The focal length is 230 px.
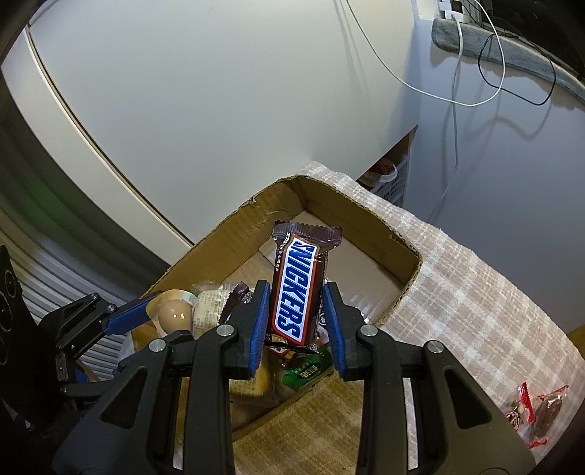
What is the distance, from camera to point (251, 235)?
0.257m

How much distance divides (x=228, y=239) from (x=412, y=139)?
63.1 centimetres

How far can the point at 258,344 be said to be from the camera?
7.8cm

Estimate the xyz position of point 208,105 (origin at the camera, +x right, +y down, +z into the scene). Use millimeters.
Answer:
(-92, -137, 204)

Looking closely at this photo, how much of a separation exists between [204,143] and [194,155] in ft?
0.057

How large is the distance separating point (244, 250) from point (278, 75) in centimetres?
22.2

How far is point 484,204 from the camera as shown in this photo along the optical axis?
1.614 feet

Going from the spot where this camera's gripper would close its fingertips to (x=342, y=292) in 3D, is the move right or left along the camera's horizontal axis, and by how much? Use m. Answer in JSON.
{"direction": "right", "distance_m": 0.047}

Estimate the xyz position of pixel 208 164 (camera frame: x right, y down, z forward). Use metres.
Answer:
(-0.101, -0.080, 0.246)

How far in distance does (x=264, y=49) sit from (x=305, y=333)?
0.930 ft

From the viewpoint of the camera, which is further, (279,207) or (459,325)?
(279,207)

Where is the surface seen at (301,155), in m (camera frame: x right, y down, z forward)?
(0.013, -0.118, 0.335)

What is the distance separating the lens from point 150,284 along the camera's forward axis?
0.413 m

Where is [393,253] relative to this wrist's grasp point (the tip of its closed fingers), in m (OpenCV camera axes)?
(0.087, -0.018, 0.055)

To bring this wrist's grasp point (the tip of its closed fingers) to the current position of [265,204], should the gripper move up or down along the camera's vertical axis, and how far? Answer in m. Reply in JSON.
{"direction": "up", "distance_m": 0.067}

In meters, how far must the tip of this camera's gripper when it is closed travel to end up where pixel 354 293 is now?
0.104

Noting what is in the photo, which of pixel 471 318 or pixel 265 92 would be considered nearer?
pixel 471 318

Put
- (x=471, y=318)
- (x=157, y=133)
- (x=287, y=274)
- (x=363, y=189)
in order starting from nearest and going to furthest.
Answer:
1. (x=287, y=274)
2. (x=471, y=318)
3. (x=157, y=133)
4. (x=363, y=189)

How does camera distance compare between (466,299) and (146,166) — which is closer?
(466,299)

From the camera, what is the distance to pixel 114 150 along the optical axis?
6.34 inches

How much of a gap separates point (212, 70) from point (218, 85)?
2.0cm

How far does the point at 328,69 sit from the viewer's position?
0.266m

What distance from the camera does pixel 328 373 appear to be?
0.128 meters

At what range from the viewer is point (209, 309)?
195mm

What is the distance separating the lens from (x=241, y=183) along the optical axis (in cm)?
29.3

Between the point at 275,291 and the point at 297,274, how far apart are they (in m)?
0.015

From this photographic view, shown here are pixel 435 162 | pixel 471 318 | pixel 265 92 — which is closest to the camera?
pixel 471 318
